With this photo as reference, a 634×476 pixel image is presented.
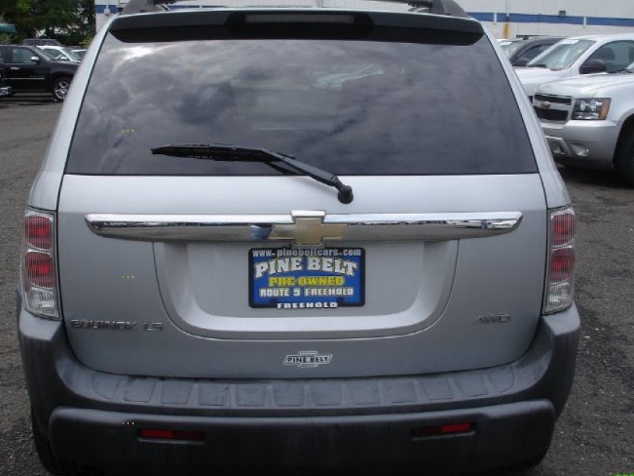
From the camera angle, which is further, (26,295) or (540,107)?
(540,107)

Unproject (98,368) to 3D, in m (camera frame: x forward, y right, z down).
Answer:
(2.74, -0.70, 0.42)

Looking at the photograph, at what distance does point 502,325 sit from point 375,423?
0.54m

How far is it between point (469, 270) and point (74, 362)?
1292 mm

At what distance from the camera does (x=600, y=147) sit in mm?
10204

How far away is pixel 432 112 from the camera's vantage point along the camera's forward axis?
2879mm

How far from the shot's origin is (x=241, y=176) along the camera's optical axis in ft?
8.71

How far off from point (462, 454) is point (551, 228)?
2.56 ft

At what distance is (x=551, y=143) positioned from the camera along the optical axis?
35.3ft

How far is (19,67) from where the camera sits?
26363 millimetres

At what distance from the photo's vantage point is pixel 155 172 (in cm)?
267

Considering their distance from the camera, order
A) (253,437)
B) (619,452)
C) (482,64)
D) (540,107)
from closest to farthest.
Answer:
(253,437) → (482,64) → (619,452) → (540,107)

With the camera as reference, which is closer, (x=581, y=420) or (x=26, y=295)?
(x=26, y=295)

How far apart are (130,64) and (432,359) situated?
1.43 metres

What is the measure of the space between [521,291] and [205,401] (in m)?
1.07

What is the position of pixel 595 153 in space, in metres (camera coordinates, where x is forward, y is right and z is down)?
(10.27, 3.35, -1.01)

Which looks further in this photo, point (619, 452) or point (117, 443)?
point (619, 452)

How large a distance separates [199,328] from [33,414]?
0.73 meters

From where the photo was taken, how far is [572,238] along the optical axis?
2.88 m

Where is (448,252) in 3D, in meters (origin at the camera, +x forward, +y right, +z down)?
(2.69, 0.41, 0.04)

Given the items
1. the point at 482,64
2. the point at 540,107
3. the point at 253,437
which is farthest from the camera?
the point at 540,107

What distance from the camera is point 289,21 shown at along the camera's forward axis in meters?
3.04

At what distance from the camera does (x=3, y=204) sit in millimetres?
9147
